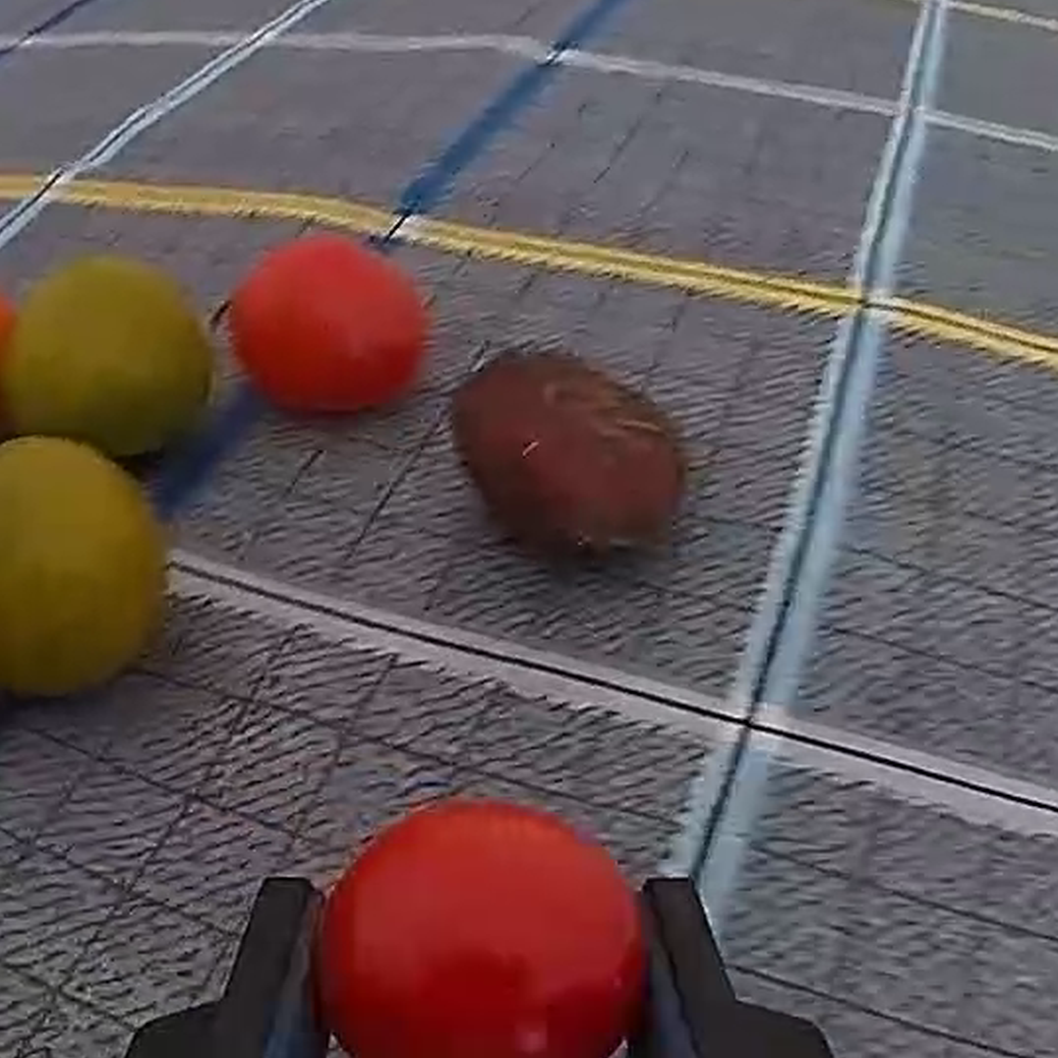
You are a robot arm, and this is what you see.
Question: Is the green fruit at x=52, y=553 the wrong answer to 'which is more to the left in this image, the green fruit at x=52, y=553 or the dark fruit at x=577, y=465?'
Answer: no

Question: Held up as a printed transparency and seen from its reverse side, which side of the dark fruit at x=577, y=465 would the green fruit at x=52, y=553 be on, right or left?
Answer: right

